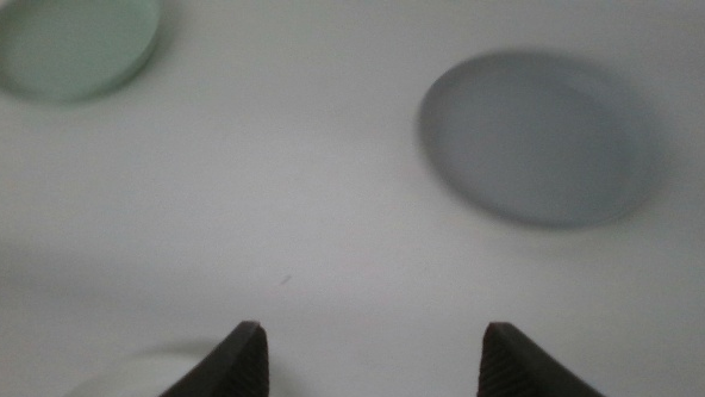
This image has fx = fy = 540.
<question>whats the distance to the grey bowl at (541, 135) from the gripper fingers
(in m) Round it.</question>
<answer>0.37</answer>
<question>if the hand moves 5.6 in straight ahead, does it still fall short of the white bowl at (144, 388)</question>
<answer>Yes.</answer>
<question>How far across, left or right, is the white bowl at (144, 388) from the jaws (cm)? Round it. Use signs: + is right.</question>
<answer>-14</answer>
